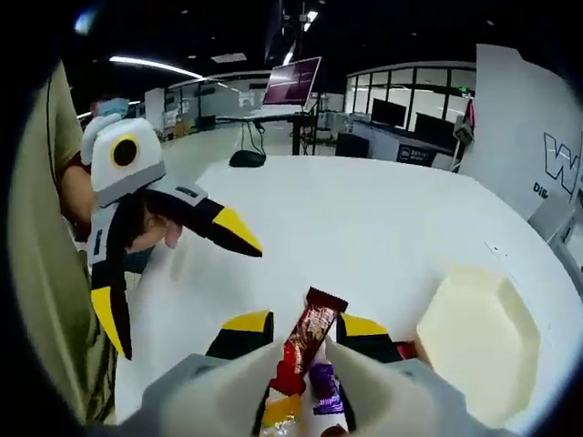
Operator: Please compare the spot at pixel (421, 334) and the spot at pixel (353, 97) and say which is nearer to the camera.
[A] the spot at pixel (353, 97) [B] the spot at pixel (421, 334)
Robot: B
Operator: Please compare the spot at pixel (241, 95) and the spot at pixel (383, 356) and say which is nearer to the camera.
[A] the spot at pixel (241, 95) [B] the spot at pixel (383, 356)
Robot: B
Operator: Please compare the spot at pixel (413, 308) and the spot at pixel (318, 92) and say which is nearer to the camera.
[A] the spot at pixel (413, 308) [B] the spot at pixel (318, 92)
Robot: A
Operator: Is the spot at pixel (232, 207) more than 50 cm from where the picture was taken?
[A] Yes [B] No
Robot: B
